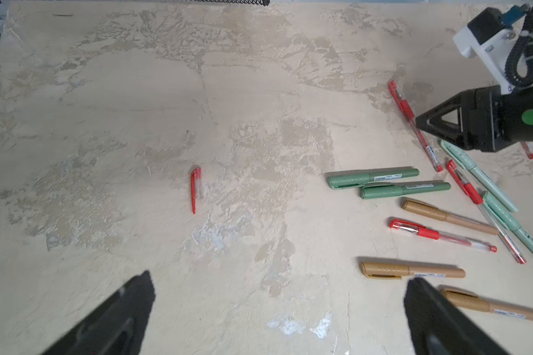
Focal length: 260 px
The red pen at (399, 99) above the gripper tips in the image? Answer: Yes.
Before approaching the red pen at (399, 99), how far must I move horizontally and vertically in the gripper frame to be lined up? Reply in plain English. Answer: Move the gripper 0.200 metres right and 0.045 metres down.
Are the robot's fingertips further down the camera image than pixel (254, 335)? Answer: No.
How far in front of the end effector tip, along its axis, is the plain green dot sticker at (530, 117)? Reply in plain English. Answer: 0.186 metres ahead.
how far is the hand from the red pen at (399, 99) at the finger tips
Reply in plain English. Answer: 0.400 metres in a straight line.
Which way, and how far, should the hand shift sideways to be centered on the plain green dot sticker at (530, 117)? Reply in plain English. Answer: That's 0.260 metres right.
